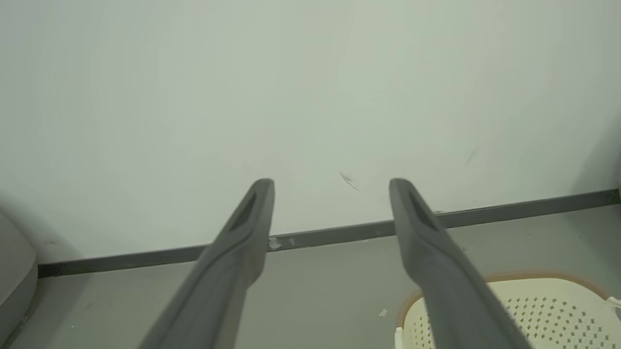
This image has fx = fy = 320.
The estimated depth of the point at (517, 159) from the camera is 60 centimeters.
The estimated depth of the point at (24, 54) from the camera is 55 centimeters.
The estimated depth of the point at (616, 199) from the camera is 64 centimeters.
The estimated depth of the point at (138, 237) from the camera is 80 centimeters.
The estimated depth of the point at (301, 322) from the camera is 62 centimeters.
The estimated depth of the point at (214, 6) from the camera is 48 centimeters.
